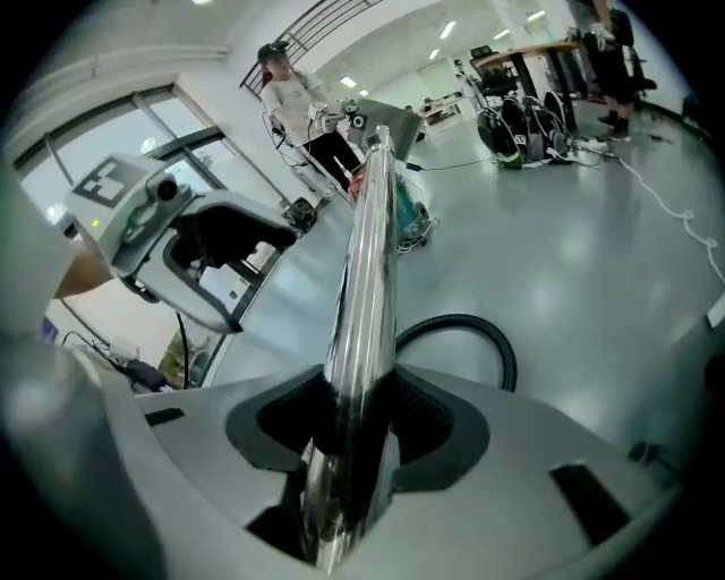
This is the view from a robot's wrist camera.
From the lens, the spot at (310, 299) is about 1.26 m away.
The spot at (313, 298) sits 1.25 m from the camera.
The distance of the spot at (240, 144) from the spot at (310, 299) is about 3.65 m.
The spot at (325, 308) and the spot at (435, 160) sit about 2.01 m from each other.
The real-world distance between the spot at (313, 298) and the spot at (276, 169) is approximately 3.33 m.
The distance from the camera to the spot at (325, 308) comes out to 1.07 m.
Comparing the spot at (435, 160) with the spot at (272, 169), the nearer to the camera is the spot at (435, 160).
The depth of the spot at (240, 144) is 2.41 m.
